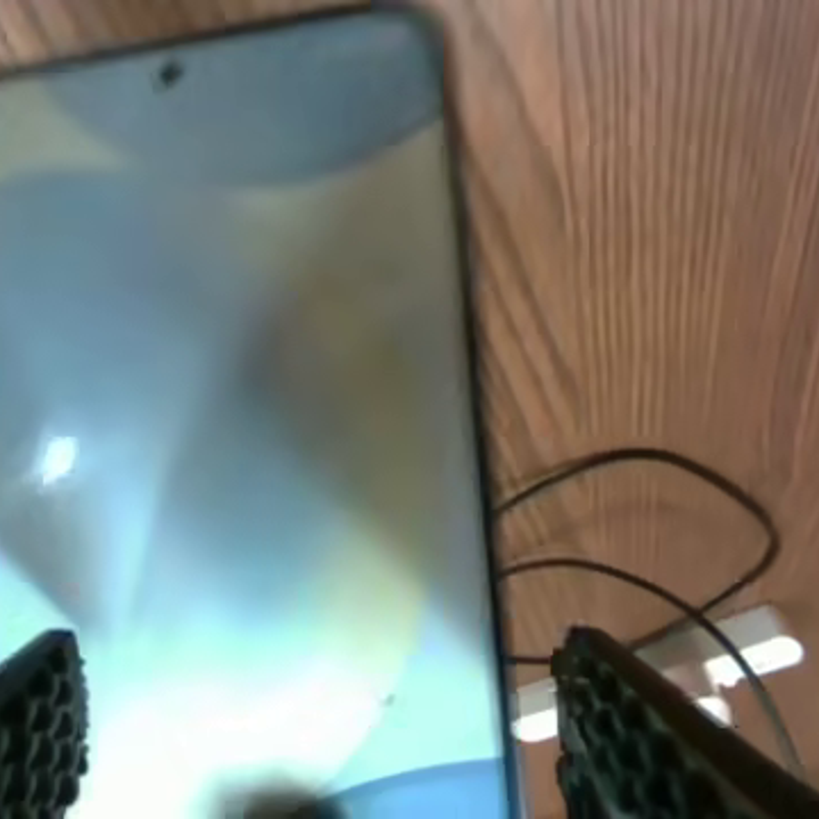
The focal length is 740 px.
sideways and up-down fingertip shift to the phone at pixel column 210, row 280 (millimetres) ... 12 left; 43 up
